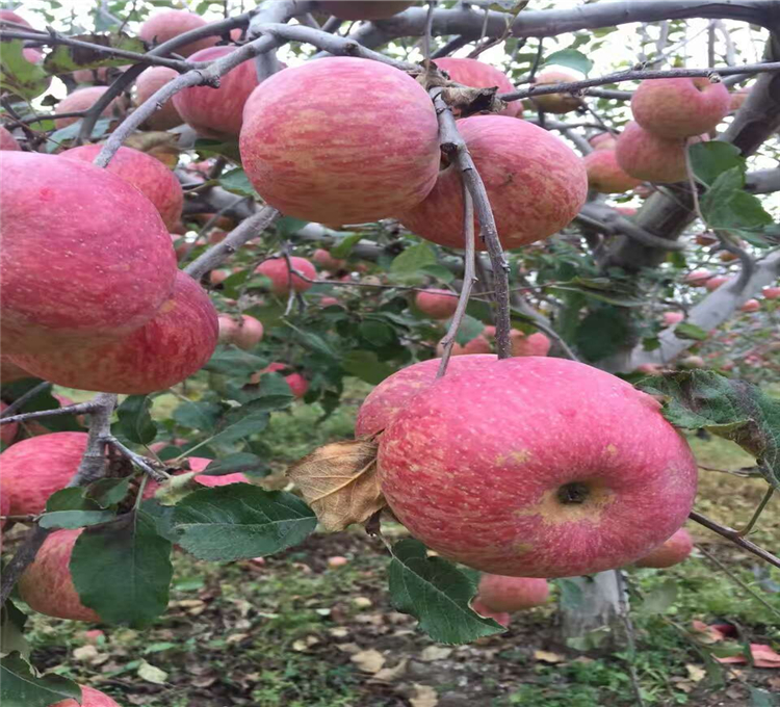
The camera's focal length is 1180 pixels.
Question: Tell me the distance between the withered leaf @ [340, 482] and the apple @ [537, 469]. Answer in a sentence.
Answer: They're about 6.7cm apart.

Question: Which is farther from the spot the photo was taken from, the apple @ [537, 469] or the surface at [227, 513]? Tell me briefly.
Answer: The surface at [227, 513], by depth.

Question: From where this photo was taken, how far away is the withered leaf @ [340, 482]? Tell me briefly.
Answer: Close to 36.8cm.

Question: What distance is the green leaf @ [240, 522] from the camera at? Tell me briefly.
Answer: Close to 38.3cm.

